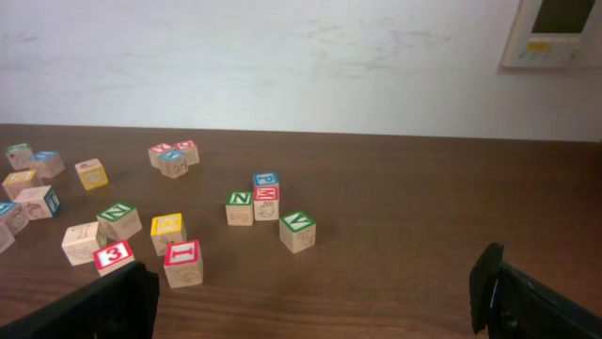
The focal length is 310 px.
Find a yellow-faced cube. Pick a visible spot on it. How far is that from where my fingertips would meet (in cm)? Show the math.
Where the fingertips would meet: at (297, 280), depth ≈ 9.5 cm
Yellow-faced cube: at (167, 231), depth ≈ 31.8 cm
Forward = object depth − fingertip depth = 31.8 − 9.5 = 22.3 cm
Right of the fingertips ≈ -13.6 cm
Down from the fingertips ≈ 3.0 cm
Total distance = √(forward² + right² + down²) = √(22.3² + (-13.6)² + 3.0²) = 26.3 cm
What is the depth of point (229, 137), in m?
0.599
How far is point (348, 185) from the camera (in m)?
0.456
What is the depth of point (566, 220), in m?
0.387
